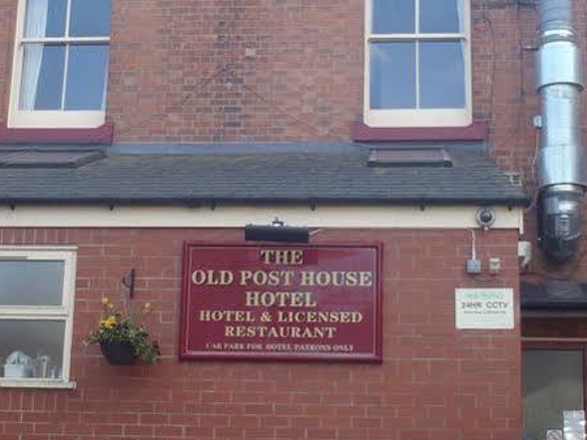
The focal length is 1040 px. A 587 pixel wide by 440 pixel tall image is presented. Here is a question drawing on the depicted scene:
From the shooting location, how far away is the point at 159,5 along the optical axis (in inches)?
458

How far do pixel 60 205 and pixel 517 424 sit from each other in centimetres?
425

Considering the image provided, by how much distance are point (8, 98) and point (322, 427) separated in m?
5.46

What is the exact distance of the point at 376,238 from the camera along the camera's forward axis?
345 inches

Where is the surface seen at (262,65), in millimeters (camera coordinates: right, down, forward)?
(-333, -1673, 11335)

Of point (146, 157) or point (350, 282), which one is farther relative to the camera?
point (146, 157)

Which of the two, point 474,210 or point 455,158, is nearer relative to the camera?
point 474,210

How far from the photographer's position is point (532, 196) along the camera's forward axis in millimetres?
10719

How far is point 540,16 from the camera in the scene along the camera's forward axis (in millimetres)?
10997

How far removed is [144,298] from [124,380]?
2.31ft

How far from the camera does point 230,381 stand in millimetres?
8644

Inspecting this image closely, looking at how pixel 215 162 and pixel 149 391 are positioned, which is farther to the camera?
pixel 215 162

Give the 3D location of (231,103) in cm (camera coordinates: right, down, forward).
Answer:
(-67, -125, 1123)

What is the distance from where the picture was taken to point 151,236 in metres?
8.95

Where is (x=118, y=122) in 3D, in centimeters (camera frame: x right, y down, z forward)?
(-190, -106, 1130)

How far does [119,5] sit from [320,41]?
2305mm

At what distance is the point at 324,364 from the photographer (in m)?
8.60

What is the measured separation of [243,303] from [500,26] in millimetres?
4602

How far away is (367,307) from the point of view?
8.65 metres

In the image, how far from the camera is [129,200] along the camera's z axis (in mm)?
8871

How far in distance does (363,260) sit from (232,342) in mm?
1288
